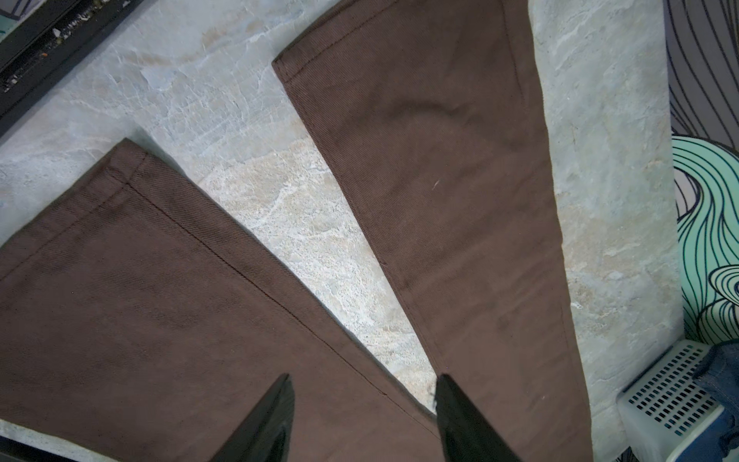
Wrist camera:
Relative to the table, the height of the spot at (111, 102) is zero centimetres.
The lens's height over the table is twenty-two centimetres.
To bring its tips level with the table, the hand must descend sixteen centimetres.
